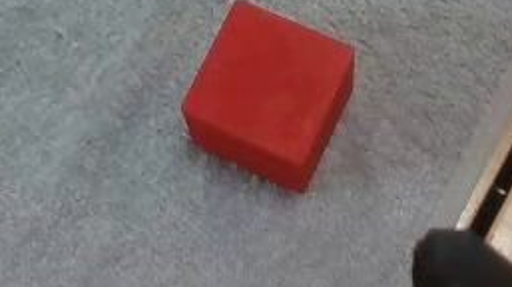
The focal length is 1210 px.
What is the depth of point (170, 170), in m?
0.389
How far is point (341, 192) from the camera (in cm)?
37.7
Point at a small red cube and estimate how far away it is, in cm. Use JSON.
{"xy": [269, 88], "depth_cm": 35.3}
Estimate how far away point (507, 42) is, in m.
0.386
